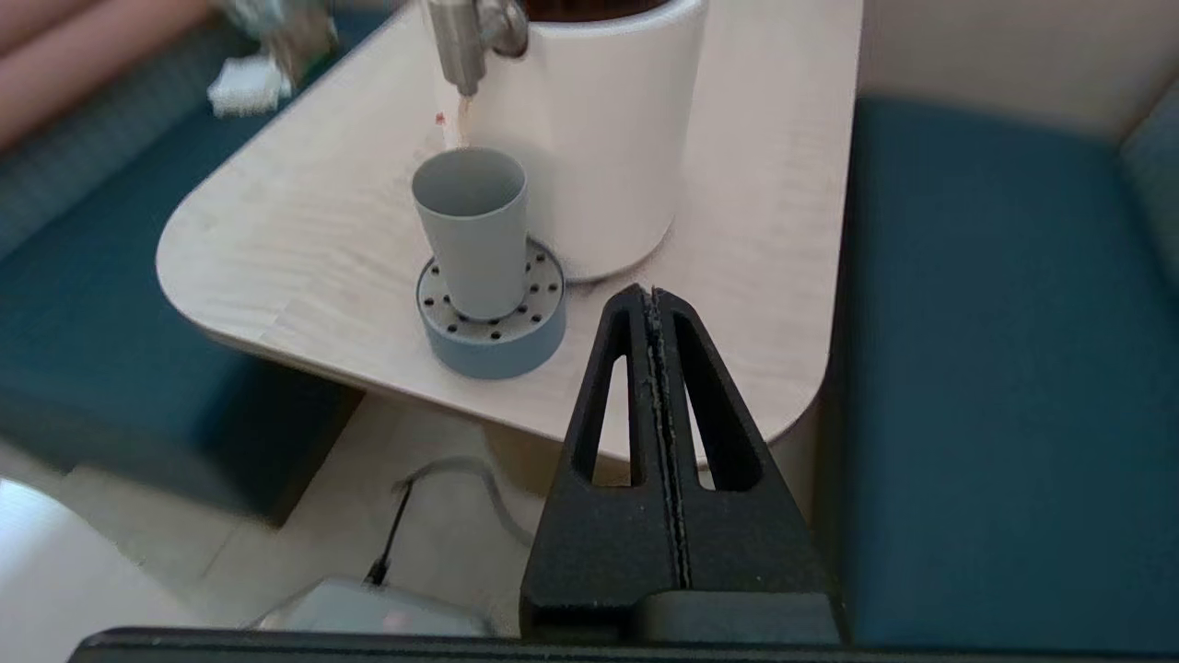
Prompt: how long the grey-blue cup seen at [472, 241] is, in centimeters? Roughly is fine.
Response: 13cm

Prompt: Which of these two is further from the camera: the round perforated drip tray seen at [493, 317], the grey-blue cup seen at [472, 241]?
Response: the round perforated drip tray

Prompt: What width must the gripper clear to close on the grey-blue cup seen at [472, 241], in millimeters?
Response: 69mm

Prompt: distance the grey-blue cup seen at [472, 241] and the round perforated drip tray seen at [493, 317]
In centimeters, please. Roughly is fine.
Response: 9cm

